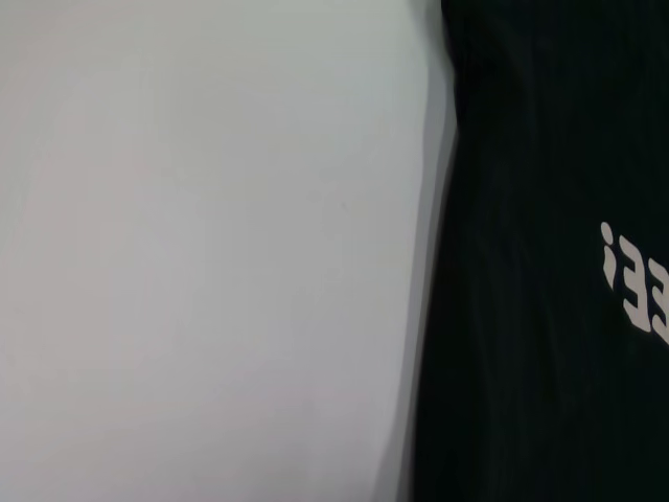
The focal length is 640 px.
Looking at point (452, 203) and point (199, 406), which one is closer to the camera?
point (199, 406)

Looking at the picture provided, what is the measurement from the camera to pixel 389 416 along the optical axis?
207 millimetres

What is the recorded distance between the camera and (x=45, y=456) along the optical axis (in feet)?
0.436

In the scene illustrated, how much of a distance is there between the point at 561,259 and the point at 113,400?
0.236 meters

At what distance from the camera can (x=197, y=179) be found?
178mm

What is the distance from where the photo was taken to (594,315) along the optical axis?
1.056 ft

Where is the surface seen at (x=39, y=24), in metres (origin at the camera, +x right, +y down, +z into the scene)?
(-0.070, -0.056, 0.157)

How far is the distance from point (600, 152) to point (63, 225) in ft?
1.088

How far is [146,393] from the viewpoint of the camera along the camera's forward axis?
0.152 m

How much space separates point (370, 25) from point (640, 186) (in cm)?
25.3

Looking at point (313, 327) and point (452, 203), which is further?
point (452, 203)

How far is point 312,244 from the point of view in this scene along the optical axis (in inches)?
7.99

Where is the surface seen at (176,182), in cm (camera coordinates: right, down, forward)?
(-4.1, -2.0, 17.3)

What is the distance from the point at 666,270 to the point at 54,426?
1.294 feet

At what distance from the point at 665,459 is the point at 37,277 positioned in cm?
33.0

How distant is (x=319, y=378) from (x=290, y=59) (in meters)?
0.108

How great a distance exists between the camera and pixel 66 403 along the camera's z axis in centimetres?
13.8

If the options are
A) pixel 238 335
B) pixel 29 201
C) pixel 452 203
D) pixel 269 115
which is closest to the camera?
pixel 29 201

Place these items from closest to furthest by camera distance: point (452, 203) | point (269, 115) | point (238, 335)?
1. point (238, 335)
2. point (269, 115)
3. point (452, 203)

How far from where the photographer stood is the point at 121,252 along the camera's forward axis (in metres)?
0.157

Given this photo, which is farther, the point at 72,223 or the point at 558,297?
the point at 558,297

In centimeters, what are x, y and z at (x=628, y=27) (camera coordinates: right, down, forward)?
(22.6, -17.0, 48.1)

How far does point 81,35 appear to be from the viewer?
16.4 centimetres
